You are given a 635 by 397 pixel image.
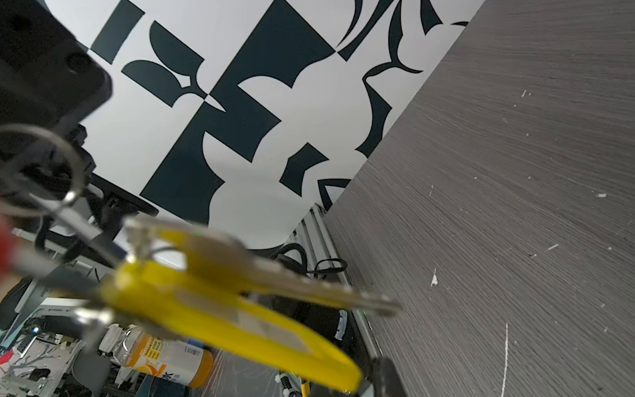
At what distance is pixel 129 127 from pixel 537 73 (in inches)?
25.43

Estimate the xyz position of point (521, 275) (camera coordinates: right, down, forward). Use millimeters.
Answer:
(187, 65, 288)

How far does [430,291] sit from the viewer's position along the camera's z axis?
366 mm

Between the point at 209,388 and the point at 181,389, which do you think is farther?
the point at 181,389

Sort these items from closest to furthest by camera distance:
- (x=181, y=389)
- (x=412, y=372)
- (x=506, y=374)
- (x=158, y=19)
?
1. (x=506, y=374)
2. (x=412, y=372)
3. (x=158, y=19)
4. (x=181, y=389)

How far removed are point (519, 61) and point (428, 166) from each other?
184 millimetres

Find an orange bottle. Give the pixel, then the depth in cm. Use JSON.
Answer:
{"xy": [166, 361], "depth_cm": 68.6}

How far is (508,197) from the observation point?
1.106ft

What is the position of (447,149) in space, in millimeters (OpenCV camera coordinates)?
(189, -66, 460)

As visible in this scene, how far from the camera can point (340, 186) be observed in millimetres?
739

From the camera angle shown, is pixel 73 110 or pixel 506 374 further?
pixel 506 374

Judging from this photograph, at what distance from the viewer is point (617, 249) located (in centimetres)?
23.3

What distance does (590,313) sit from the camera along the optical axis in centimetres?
23.1

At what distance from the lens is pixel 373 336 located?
0.406m

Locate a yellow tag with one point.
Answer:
(233, 324)

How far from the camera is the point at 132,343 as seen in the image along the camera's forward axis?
681 millimetres

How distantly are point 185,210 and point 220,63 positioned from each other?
0.895ft

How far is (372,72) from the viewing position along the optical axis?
660mm

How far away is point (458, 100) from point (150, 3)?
512mm

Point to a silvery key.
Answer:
[289,281]
